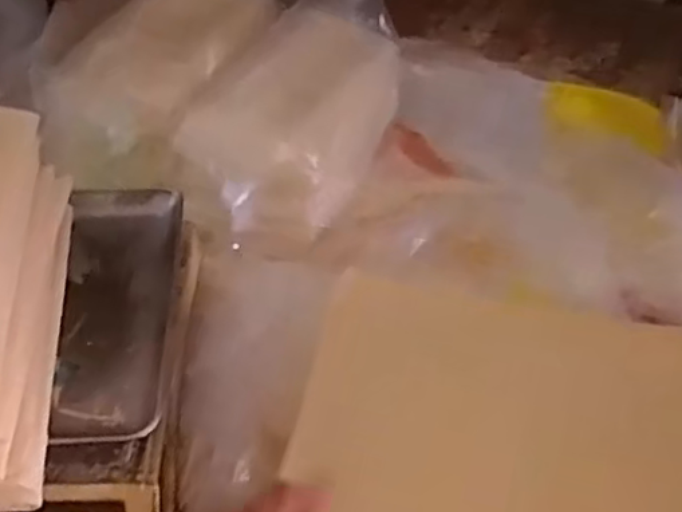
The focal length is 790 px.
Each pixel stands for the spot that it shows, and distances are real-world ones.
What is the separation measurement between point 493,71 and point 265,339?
1.553 feet

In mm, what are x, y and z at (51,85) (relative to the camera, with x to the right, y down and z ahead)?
(-286, -167, 786)

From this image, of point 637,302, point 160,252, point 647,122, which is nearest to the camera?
point 160,252

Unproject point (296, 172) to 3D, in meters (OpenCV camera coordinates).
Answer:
(-0.037, -0.068, 0.660)

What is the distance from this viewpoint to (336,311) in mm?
663

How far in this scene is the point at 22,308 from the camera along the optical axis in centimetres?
47.1

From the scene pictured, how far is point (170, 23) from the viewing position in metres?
0.768

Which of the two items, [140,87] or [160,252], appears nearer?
[160,252]

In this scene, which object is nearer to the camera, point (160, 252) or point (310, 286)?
point (160, 252)

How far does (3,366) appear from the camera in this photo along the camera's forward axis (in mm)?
418

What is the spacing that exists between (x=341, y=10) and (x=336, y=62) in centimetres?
8.5

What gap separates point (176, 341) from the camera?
1.831 feet

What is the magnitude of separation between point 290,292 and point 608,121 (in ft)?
1.503

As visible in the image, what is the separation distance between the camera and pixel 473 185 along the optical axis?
777 mm

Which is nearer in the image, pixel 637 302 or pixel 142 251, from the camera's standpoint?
pixel 142 251

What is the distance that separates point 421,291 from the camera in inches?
26.79

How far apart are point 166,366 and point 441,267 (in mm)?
276

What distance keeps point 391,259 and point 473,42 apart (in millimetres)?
455

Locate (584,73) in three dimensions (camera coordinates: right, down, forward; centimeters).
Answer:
(31.5, -23.4, 104.1)

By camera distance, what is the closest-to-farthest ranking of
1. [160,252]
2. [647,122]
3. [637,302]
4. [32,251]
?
1. [32,251]
2. [160,252]
3. [637,302]
4. [647,122]

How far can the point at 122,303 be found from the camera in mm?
550

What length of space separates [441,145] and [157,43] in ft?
0.971

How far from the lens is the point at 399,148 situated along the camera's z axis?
32.45 inches
